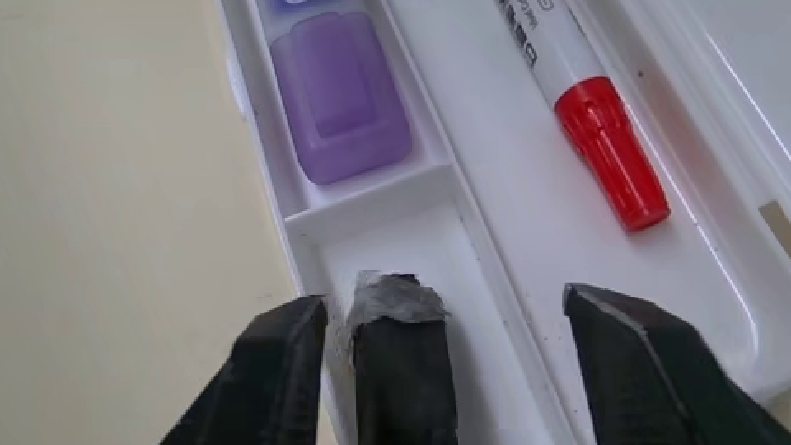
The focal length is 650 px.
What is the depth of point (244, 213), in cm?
16.1
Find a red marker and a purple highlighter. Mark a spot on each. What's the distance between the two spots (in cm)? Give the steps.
Red marker: at (585, 103), depth: about 14.4 cm
Purple highlighter: at (345, 107), depth: about 14.5 cm
Difference across the image: about 5.4 cm
Depth difference = 14.5 - 14.4 = 0.1 cm
Straight-line distance = sqrt(difference across the image^2 + depth difference^2) = sqrt(5.4^2 + 0.1^2) = 5.4 cm
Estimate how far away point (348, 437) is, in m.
0.130
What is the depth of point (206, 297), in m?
0.153
